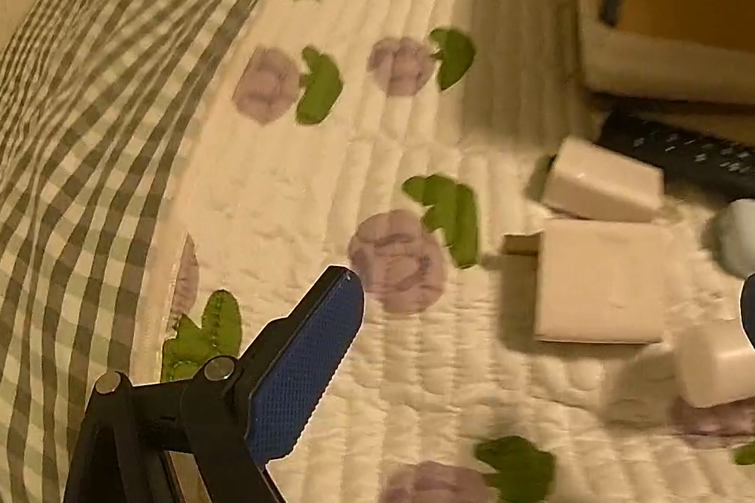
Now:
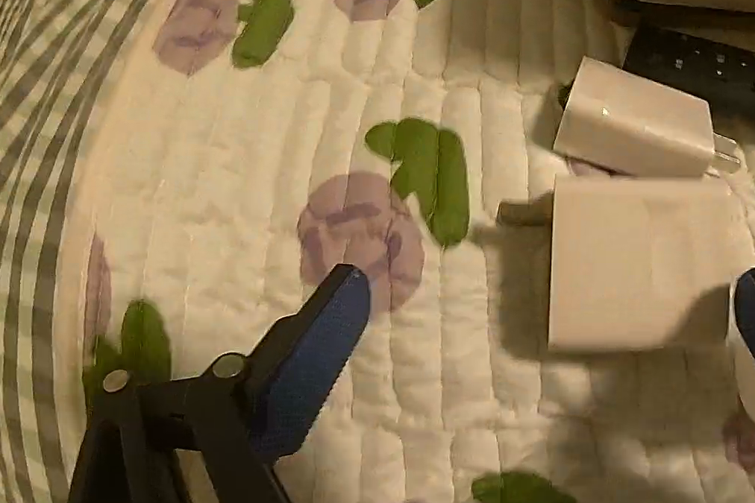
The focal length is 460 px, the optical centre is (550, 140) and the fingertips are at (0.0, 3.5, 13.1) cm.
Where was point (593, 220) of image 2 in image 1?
[570, 250]
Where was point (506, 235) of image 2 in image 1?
[506, 261]
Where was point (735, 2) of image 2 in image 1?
[687, 94]
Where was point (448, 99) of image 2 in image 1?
[463, 162]
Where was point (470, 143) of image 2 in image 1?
[480, 195]
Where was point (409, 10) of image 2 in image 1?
[433, 92]
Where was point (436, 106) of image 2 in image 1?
[454, 167]
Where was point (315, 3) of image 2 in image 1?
[358, 79]
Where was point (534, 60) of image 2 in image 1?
[529, 136]
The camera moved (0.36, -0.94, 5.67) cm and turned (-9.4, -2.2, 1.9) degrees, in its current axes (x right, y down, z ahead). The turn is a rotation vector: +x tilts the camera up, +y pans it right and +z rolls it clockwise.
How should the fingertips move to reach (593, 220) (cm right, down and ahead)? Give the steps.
Same point in image 1: (570, 250)
Lens distortion: small
Corrected for the turn = (570, 250) rotated by (9.4, 2.2, -1.9) degrees = (589, 172)
Shift in y = 172 - 220 = -48 px
Pixels from centre = 172 - 140 = 32 px
Depth = (focal length × move down - pixels from centre × move ahead) / shift = (460 × (-0.94) - 32 × 5.67) / (-48) = (-432.4 - 181.44) / (-48) = -613.84 / (-48) = 12.8 cm
Right of the camera = (x - centre x) × depth / focal length = (593 - 550) × 12.8 / 460 = 1.2 cm
Down from the camera = (y - centre y) × depth / focal length = (220 - 140) × 12.8 / 460 = 2.2 cm
From the fingertips = (right, down, depth) - fingertips = (1.2, 2.2, 12.8) - (0.0, 3.5, 13.1) = (1.2, -1.3, -0.3) cm
Would closing now pinch that exact spot? maybe
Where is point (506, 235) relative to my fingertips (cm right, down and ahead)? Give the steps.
Same point in image 1: (506, 261)
Lens distortion: small
Corrected for the turn = (506, 261) rotated by (9.4, 2.2, -1.9) degrees = (527, 184)
Shift in y = 184 - 235 = -51 px
Pixels from centre = 184 - 140 = 44 px
Depth = (focal length × move down - pixels from centre × move ahead) / shift = (460 × (-0.94) - 44 × 5.67) / (-51) = (-432.4 - 249.48) / (-51) = -681.88 / (-51) = 13.4 cm
Right of the camera = (x - centre x) × depth / focal length = (506 - 550) × 13.4 / 460 = -1.3 cm
Down from the camera = (y - centre y) × depth / focal length = (235 - 140) × 13.4 / 460 = 2.8 cm
From the fingertips = (right, down, depth) - fingertips = (-1.3, 2.8, 13.4) - (0.0, 3.5, 13.1) = (-1.3, -0.7, 0.3) cm
Would closing now pinch that exact spot? maybe
